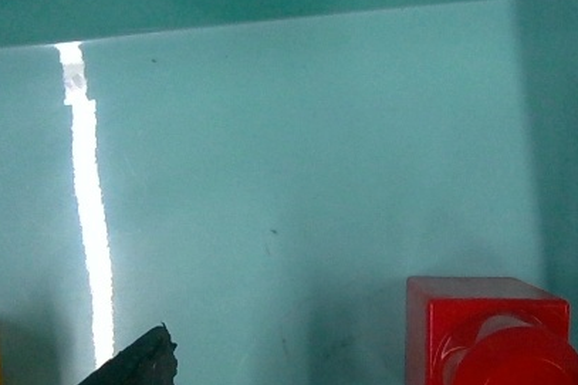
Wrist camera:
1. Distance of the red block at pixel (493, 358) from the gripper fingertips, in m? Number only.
0.015
